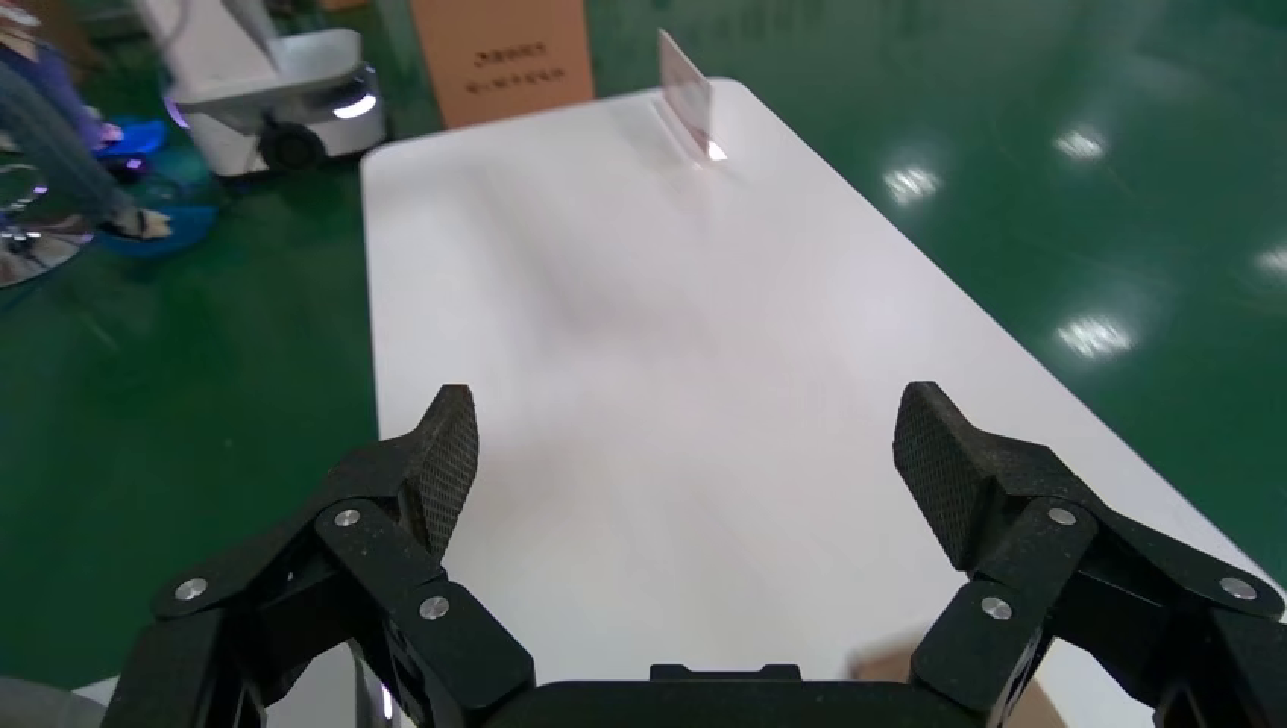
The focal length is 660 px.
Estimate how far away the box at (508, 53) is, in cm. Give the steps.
Actual span ≈ 36.8 cm
Edge pixels: (427, 64), (588, 44)
Span in the image = √((588 − 427)² + (64 − 44)²) = 162 px
Depth = focal length × actual span ÷ span in the image = 660 × 36.8 ÷ 162 = 149.9 cm
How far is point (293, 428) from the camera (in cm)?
128.8
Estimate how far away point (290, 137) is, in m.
1.819
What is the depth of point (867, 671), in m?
0.423
